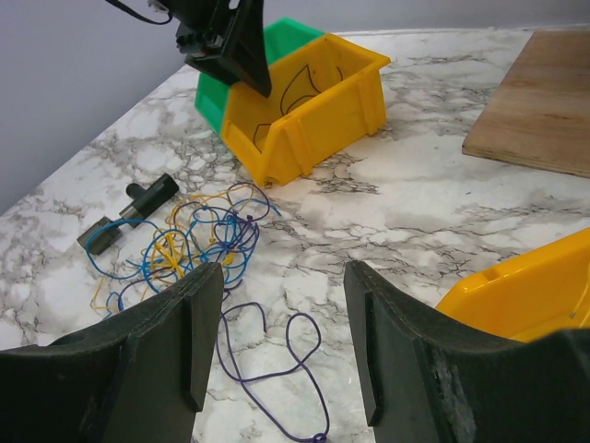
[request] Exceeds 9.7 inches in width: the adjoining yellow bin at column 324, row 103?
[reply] No
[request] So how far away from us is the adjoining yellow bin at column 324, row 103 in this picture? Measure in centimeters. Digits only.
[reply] 36
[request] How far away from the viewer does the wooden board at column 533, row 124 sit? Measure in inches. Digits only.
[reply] 13
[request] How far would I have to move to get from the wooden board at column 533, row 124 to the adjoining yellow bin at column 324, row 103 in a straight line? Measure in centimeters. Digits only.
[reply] 20
